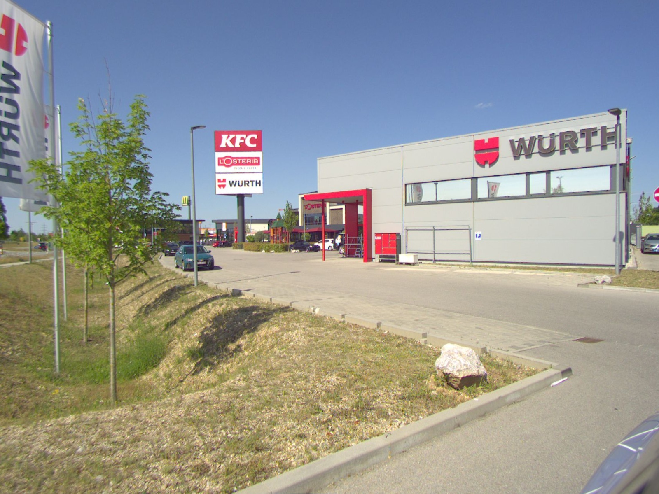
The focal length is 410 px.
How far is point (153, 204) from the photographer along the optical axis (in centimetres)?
737

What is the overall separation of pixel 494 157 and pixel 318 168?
11169 mm

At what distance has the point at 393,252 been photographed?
23884 millimetres

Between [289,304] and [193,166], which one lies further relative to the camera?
[193,166]

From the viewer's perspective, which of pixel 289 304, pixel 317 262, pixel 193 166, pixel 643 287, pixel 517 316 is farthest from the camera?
pixel 317 262

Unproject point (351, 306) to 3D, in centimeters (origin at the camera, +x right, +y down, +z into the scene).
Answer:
(53, 143, 1020)

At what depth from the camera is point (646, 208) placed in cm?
5526

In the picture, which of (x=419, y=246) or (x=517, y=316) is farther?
(x=419, y=246)

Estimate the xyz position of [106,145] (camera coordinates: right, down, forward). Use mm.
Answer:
(-3556, -1558, 6303)

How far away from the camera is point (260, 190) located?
226 feet

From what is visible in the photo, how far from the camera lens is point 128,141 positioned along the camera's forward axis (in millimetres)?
6711

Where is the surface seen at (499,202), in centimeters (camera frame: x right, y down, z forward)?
(852, -214, 2114)

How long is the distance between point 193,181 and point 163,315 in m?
5.27

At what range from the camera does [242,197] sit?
6996 centimetres

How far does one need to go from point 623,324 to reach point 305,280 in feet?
34.5

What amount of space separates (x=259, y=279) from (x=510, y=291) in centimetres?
962

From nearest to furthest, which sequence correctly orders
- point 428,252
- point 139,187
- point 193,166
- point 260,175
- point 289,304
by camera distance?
point 139,187 → point 289,304 → point 193,166 → point 428,252 → point 260,175

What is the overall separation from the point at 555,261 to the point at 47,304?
2275 centimetres

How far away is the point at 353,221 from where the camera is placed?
103 ft

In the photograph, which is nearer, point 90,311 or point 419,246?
point 90,311

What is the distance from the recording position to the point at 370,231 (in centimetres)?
2519

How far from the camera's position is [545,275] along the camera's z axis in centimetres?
1581

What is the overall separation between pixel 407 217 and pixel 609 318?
51.9ft
